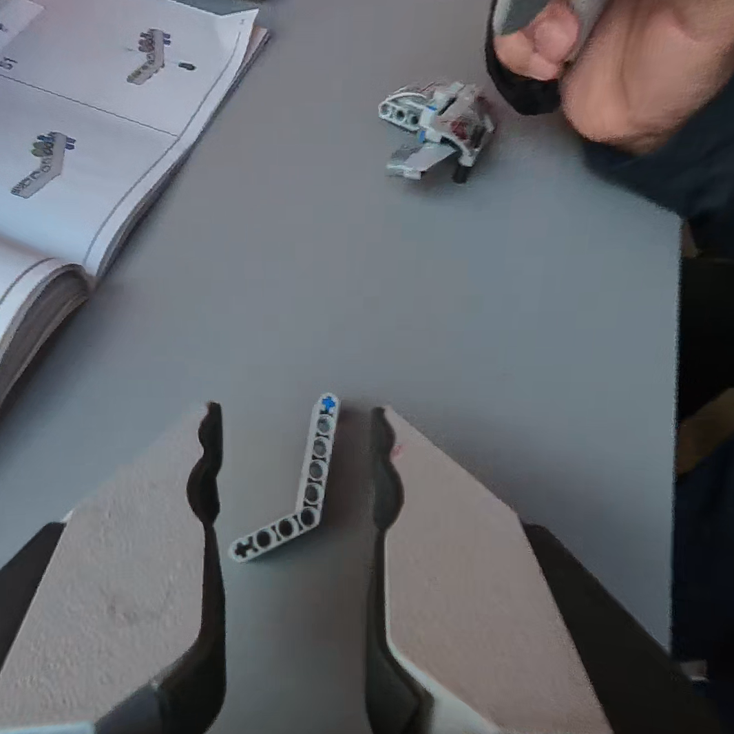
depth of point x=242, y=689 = 14.5 cm.
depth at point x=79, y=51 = 28.5 cm.
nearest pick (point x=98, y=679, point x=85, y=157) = Point x=98, y=679.
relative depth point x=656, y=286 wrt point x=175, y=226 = 4.9 cm.
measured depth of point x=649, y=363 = 25.9 cm.
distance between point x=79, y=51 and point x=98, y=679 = 31.5 cm.
